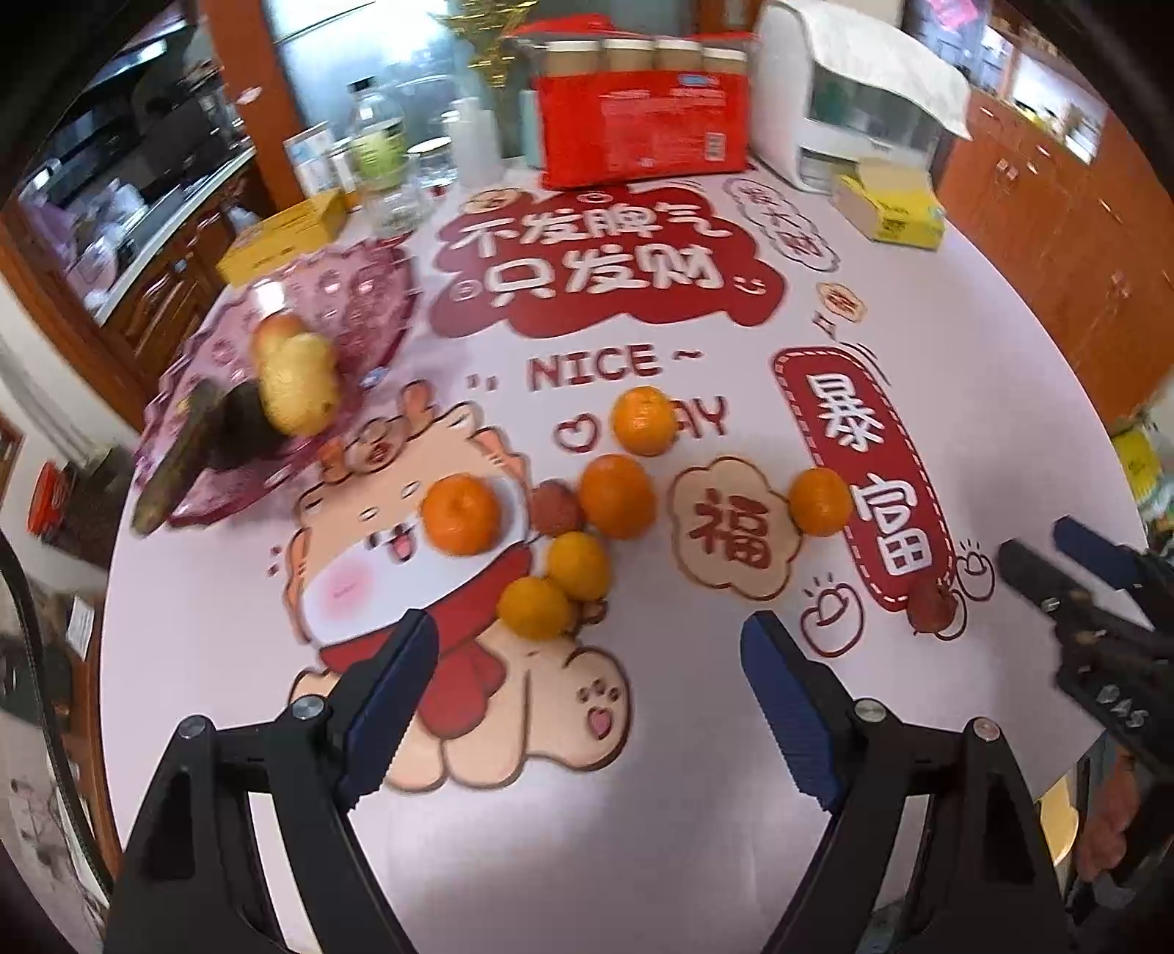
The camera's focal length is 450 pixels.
* **the orange at <458, 511> measured width:** 0.042 m.
* **estimated depth of the yellow tissue box at <886, 200>:** 0.363 m.
* **depth to the pink patterned plate at <356, 296>:** 0.323 m.
